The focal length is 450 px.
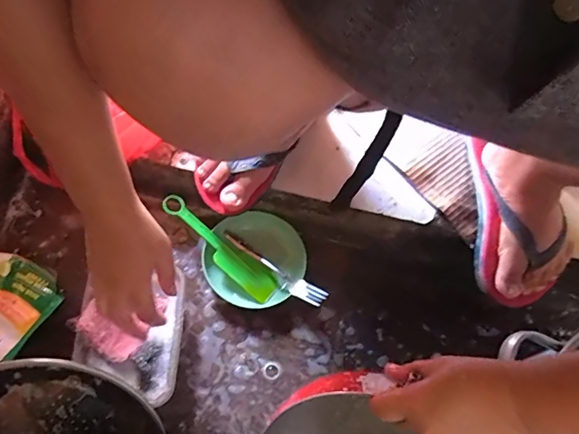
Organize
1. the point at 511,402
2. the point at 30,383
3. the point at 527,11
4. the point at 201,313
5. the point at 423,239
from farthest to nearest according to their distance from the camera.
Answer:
the point at 423,239 → the point at 201,313 → the point at 30,383 → the point at 511,402 → the point at 527,11

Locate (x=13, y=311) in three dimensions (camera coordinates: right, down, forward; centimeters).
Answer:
(-32.8, 11.3, 49.2)

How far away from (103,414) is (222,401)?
145 mm

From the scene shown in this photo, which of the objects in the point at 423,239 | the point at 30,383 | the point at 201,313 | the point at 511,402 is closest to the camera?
the point at 511,402

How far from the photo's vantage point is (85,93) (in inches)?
12.77

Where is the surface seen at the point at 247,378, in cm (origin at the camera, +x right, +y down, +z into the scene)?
(-5.5, 21.1, 55.3)

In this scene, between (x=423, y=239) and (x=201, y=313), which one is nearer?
(x=201, y=313)

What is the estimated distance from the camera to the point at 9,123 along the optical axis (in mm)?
580

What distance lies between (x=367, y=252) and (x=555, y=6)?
471 millimetres

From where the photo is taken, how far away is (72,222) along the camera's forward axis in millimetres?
613

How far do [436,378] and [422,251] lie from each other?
1.022ft

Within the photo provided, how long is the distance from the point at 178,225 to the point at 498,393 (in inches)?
19.74

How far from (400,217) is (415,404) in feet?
0.999

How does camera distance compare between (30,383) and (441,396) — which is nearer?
(441,396)

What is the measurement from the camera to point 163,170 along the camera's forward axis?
1.996 feet

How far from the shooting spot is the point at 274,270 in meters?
0.611

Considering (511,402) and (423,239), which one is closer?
(511,402)

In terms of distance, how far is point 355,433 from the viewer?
0.491 metres

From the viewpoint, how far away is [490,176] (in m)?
0.610

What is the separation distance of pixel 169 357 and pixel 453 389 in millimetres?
323

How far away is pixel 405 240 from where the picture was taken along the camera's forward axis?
0.644 meters

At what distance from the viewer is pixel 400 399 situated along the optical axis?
35.2 cm

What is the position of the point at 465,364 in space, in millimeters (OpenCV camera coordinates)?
(138, 119, 356)
